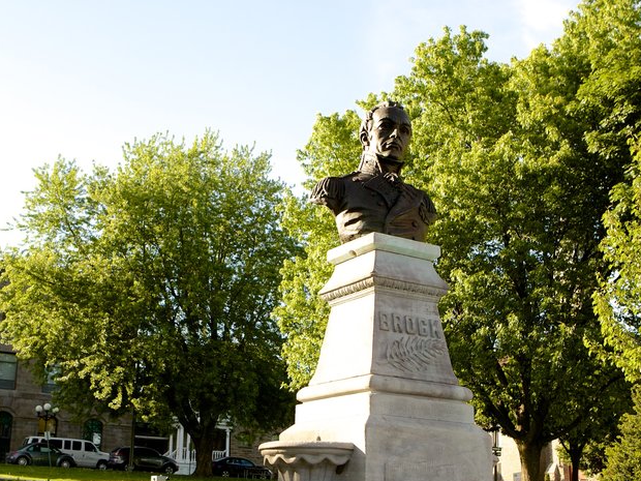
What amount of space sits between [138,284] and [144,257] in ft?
5.29

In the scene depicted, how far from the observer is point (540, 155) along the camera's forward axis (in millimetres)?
22808

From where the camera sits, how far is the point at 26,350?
1311 inches

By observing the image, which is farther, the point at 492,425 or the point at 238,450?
the point at 238,450

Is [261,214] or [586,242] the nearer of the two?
[586,242]

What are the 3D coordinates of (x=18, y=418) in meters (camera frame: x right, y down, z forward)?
(-20.12, 11.84, 52.37)

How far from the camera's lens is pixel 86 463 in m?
42.8

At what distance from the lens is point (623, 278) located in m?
17.4

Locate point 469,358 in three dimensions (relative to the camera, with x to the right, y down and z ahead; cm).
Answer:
(394, 313, 2173)

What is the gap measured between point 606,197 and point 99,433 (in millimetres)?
40127

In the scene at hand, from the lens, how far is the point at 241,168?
3660 centimetres

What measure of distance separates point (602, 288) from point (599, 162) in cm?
486

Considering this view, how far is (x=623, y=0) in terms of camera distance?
81.8 ft

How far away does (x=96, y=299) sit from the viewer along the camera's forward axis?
3251cm

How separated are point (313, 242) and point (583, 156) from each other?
26.7 feet

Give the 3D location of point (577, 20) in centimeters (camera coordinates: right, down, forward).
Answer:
(829, -713, 2703)

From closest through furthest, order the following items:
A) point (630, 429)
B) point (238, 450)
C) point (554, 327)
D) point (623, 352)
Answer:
1. point (630, 429)
2. point (623, 352)
3. point (554, 327)
4. point (238, 450)

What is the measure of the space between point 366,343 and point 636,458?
8.04 metres

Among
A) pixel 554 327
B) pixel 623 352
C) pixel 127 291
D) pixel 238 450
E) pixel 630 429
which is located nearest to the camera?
pixel 630 429

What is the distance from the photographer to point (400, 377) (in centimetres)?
708

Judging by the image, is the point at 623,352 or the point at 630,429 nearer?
the point at 630,429

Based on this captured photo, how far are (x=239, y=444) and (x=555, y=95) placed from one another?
129 ft

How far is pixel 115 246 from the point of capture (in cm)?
3381
